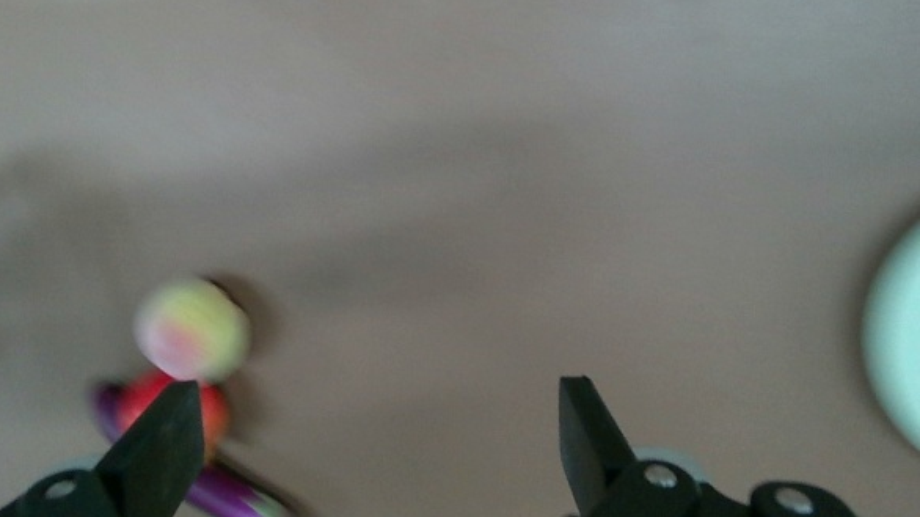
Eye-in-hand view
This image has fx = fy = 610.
Q: Tell me whether the red fruit sits left of the fingers. Return a boolean.
A: True
Q: Say the depth of the red fruit. Answer in cm. Number only.
A: 52.3
